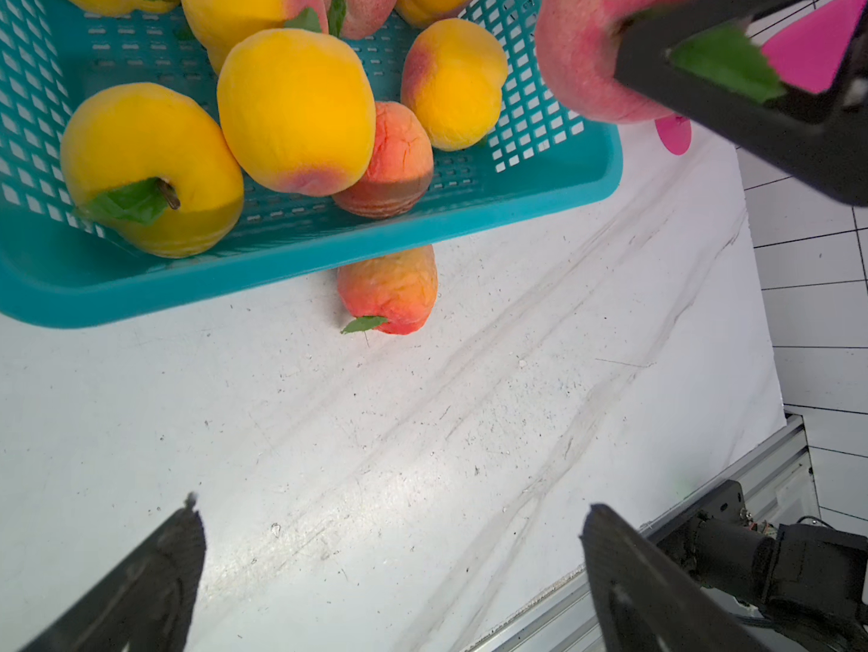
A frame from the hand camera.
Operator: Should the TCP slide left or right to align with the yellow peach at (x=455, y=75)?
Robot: Right.
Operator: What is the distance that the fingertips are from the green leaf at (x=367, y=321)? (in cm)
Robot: 16.7 centimetres.
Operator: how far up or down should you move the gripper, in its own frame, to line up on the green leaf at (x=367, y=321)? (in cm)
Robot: 4.4 centimetres down.
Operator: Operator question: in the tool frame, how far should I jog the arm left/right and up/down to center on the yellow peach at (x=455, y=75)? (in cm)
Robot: 4.9 centimetres to the right, then 8.9 centimetres up.
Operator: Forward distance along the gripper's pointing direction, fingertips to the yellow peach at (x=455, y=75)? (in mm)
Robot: 236 millimetres.
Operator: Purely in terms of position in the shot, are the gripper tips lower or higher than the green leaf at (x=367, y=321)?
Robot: Lower.
